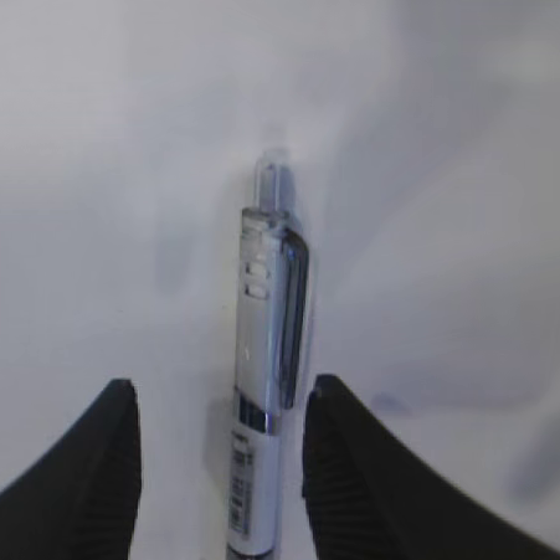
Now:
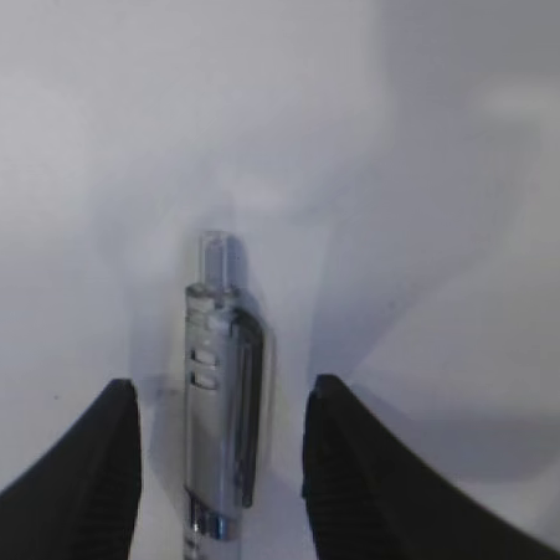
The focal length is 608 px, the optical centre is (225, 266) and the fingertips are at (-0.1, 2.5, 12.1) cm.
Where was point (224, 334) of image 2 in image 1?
[275, 250]
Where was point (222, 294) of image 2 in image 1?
[275, 215]
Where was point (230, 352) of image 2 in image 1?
[280, 266]
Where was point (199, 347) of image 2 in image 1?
[253, 260]
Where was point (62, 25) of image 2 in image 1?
out of view
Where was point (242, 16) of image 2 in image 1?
out of view
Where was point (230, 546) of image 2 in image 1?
[273, 441]
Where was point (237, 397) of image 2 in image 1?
[283, 311]
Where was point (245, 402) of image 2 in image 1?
[290, 313]
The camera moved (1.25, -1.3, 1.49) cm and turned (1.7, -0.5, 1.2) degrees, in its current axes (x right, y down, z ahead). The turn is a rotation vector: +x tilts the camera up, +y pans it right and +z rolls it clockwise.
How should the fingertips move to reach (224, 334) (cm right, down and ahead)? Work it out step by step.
In image 1: (275, 250)
Lens distortion: small
With the camera's turn undone = (275, 250) rotated by (-1.7, 0.5, -1.2) degrees = (280, 267)
Shift in y = 267 - 334 = -67 px
Pixels from centre = 267 - 266 = 1 px
Depth = (focal length * move down - pixels from centre * move ahead) / shift = (608 * (-1.3) - 1 * 1.49) / (-67) = (-790.4 - 1.49) / (-67) = -791.89 / (-67) = 11.8 cm
Right of the camera = (x - centre x) * depth / focal length = (224 - 225) * 11.8 / 608 = 0.0 cm
Down from the camera = (y - centre y) * depth / focal length = (334 - 266) * 11.8 / 608 = 1.3 cm
From the fingertips = (right, down, depth) - fingertips = (0.0, 1.3, 11.8) - (-0.1, 2.5, 12.1) = (0.1, -1.2, -0.3) cm
Is that point where the fingertips would close? maybe
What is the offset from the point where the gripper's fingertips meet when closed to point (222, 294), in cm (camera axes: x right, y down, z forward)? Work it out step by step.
In image 1: (275, 215)
Lens distortion: small
With the camera's turn undone = (275, 215) rotated by (-1.7, 0.5, -1.2) degrees = (279, 232)
Shift in y = 232 - 294 = -62 px
Pixels from centre = 232 - 266 = -34 px
Depth = (focal length * move down - pixels from centre * move ahead) / shift = (608 * (-1.3) - (-34) * 1.49) / (-62) = (-790.4 - (-50.66)) / (-62) = -739.74 / (-62) = 11.9 cm
Right of the camera = (x - centre x) * depth / focal length = (222 - 225) * 11.9 / 608 = -0.1 cm
Down from the camera = (y - centre y) * depth / focal length = (294 - 266) * 11.9 / 608 = 0.5 cm
From the fingertips = (right, down, depth) - fingertips = (-0.1, 0.5, 11.9) - (-0.1, 2.5, 12.1) = (0.0, -2.0, -0.2) cm
Is that point where the fingertips would close? no
